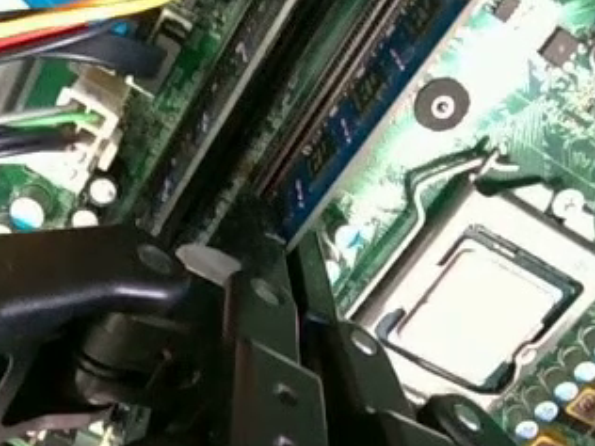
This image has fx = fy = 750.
Guess how far pixel (305, 149) is from the lens. Answer in centimetres. -> 17
Guess how far the processor socket at (479, 300) is from the lens. Answer in centimetres. -> 19
Guess how far pixel (439, 315) is from the lens. Answer in centimetres. -> 19
Guess how far pixel (592, 63) is from the lens. Answer in centimetres. -> 17
